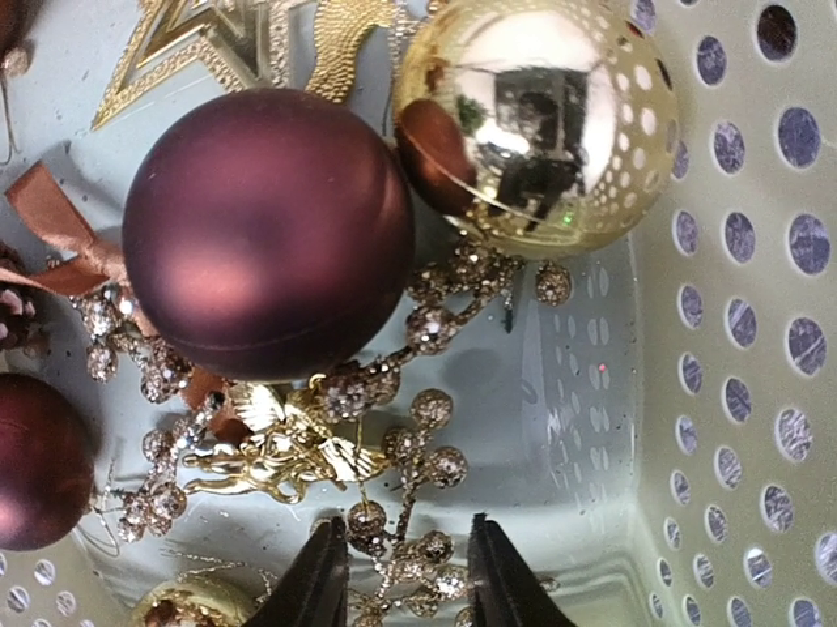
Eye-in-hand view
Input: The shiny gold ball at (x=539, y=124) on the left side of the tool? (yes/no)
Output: No.
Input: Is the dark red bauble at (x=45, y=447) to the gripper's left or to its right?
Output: Left.
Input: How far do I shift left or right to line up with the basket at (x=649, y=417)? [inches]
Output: 2.4 in to the right.
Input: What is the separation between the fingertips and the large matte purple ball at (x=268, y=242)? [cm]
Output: 7.5 cm.
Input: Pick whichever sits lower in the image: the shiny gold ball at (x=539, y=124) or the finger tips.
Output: The finger tips.
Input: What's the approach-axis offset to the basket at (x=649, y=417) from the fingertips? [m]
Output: 0.018 m.
